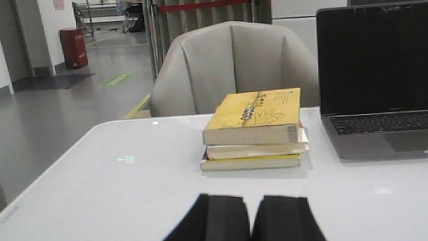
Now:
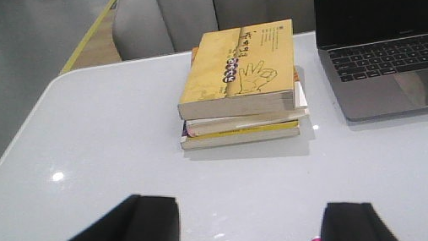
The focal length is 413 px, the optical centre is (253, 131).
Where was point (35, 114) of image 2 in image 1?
[78, 145]
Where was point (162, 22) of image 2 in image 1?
[191, 98]
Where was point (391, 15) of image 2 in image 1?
[382, 94]
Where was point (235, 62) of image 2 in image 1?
[251, 109]
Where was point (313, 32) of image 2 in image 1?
[318, 106]
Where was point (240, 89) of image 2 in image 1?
[254, 123]
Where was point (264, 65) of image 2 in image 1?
[275, 111]
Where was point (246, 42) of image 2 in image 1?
[261, 99]
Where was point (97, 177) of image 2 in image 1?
[127, 183]
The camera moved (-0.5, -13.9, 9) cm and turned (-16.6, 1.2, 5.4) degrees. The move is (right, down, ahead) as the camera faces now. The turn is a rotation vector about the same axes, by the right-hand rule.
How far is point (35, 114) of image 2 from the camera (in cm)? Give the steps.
In image 1: (78, 145)
Lens distortion: small
With the camera's turn undone = (78, 145) rotated by (16.6, -1.2, -5.4) degrees = (59, 41)
Shift in y = 41 - 114 = -73 px
Pixels from centre = 41 - 131 = -90 px
Depth = (focal length · move down - pixels from centre · move ahead) / shift = (413 · (-13.9) - (-90) · 9) / (-73) = (-5740.7 - (-810)) / (-73) = -4930.7 / (-73) = 67.5 cm
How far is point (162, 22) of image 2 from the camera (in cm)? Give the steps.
In image 1: (191, 98)
Lens distortion: small
With the camera's turn undone = (191, 98) rotated by (16.6, -1.2, -5.4) degrees = (169, -22)
Shift in y = -22 - 22 = -44 px
Pixels from centre = -22 - 131 = -153 px
Depth = (focal length · move down - pixels from centre · move ahead) / shift = (413 · (-13.9) - (-153) · 9) / (-44) = (-5740.7 - (-1377)) / (-44) = -4363.7 / (-44) = 99.2 cm
